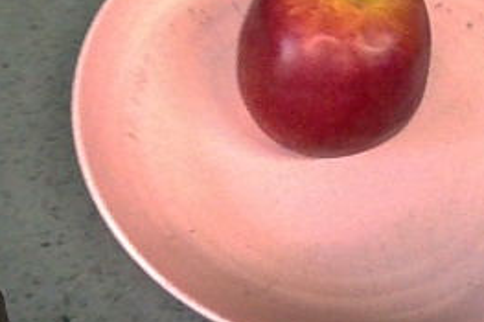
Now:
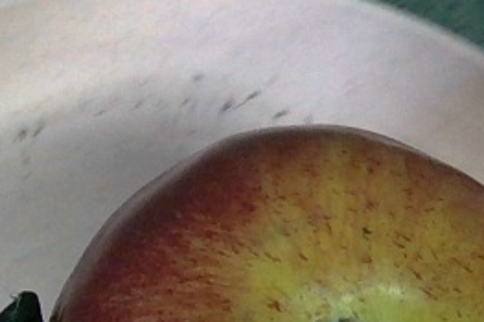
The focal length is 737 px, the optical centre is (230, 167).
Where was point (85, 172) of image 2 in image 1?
out of view
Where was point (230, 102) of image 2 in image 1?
out of view
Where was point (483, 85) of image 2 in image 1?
out of view
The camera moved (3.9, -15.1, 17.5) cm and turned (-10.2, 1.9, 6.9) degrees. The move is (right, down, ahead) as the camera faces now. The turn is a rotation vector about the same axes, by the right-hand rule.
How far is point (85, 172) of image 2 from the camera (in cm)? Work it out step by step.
Match in image 1: out of view, so can't triangulate
Depth by eye ≈ 17.3 cm
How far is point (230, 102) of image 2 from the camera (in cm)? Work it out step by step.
Match in image 1: out of view, so can't triangulate
Depth by eye ≈ 17.4 cm
